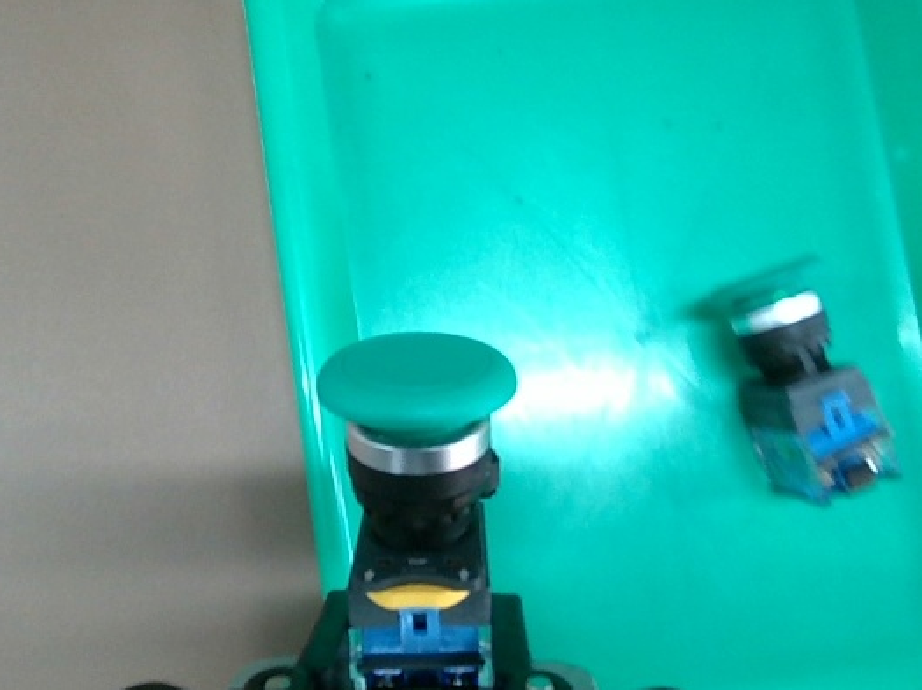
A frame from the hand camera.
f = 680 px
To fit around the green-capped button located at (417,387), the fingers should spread 4 centimeters.
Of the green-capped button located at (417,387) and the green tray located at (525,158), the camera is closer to the green-capped button.
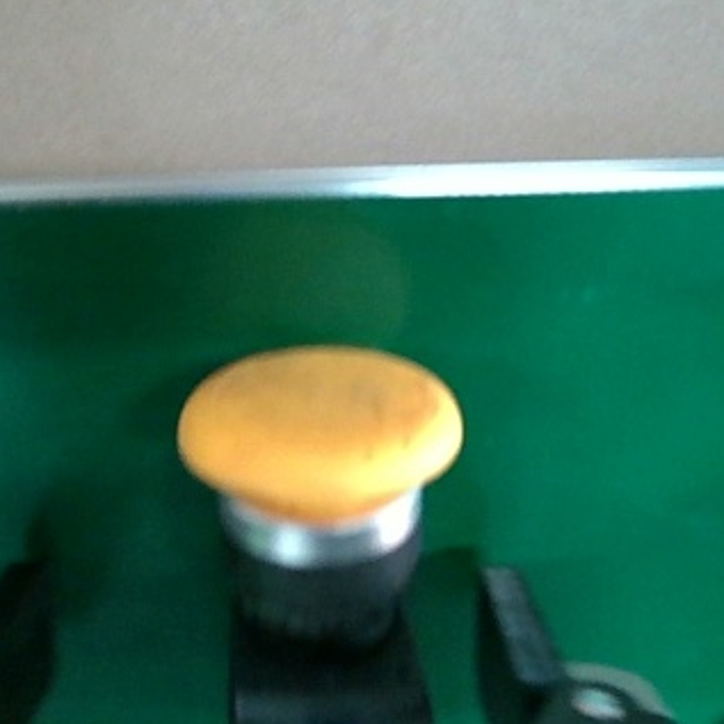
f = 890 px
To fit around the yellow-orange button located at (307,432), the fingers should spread 4 centimeters.
